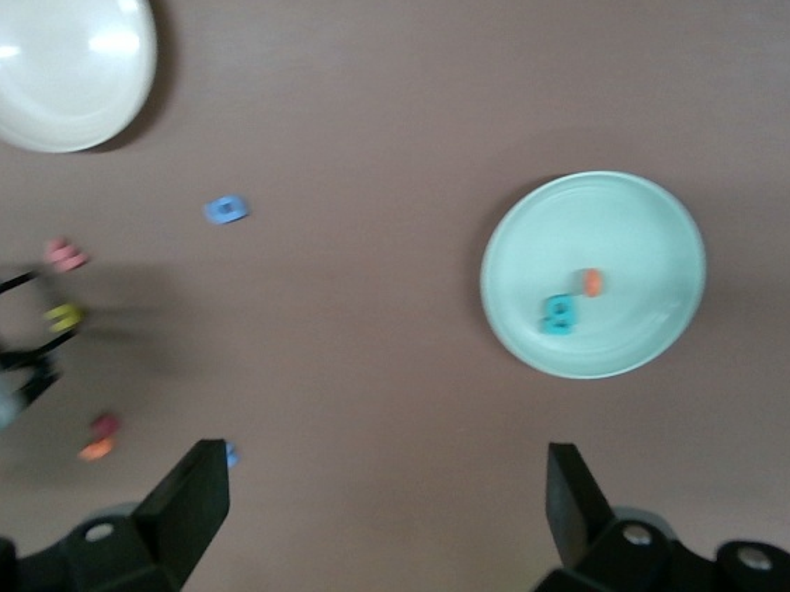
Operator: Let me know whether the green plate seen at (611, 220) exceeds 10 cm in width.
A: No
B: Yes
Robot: B
